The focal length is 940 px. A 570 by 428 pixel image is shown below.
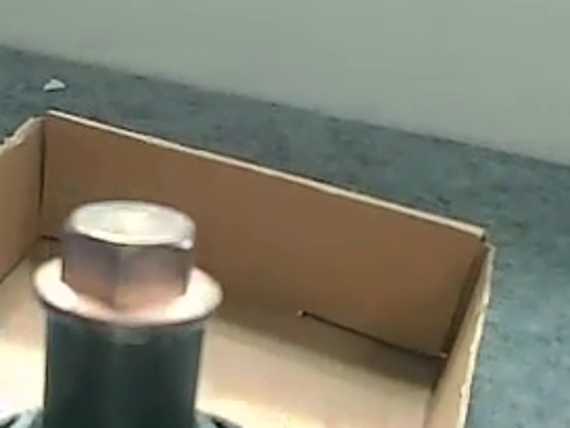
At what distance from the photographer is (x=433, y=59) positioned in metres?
0.452

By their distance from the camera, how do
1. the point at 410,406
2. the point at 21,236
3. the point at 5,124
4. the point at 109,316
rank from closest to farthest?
the point at 109,316 < the point at 410,406 < the point at 21,236 < the point at 5,124

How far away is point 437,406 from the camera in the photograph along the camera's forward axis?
0.282 metres

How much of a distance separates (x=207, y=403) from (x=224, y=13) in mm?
229

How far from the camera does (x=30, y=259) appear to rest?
32.9 centimetres

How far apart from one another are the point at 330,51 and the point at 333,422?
219 millimetres

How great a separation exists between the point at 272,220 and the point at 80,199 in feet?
0.231

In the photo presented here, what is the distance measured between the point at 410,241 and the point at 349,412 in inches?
2.24

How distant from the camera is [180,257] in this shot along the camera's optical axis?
107 mm

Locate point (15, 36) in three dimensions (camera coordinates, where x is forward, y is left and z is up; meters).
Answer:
(0.477, 0.139, 0.092)

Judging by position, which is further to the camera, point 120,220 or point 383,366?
point 383,366

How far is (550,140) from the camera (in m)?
0.464

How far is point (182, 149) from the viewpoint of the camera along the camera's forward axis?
310 millimetres

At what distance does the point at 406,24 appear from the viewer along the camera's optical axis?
44.5 cm

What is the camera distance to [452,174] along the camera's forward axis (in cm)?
43.8

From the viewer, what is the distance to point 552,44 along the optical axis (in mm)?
441

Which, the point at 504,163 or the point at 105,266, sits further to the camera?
the point at 504,163

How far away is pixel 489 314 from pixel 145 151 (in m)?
0.139

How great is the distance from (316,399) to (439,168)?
6.92 inches

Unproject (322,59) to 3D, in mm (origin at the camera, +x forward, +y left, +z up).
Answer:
(459, -17, 74)

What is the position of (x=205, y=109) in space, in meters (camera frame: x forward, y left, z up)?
(0.456, 0.038, 0.051)

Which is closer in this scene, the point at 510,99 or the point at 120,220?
the point at 120,220

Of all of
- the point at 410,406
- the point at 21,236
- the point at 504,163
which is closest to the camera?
the point at 410,406
